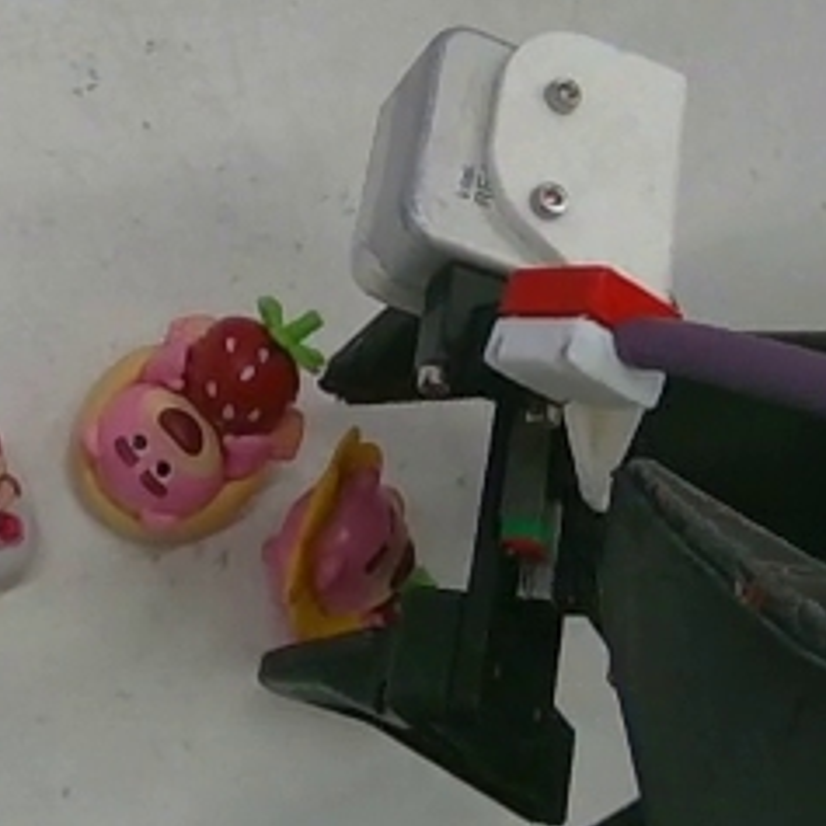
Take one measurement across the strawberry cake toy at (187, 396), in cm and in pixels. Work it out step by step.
Physical size ≈ 4.7 cm
Edge pixels: (140, 349), (264, 473)
Apparent size = √((264 - 140)² + (473 - 349)²) = 175 px
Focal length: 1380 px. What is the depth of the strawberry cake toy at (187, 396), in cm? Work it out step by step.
Distance from the camera = focal length · physical size / apparent size = 1380 · 4.7 / 175 = 37.1 cm
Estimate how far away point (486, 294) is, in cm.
20.2
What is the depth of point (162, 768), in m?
0.364
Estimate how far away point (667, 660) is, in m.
0.122
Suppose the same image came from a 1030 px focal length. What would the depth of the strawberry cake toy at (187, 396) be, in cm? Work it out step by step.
Distance from the camera = focal length · physical size / apparent size = 1030 · 4.7 / 175 = 27.7 cm
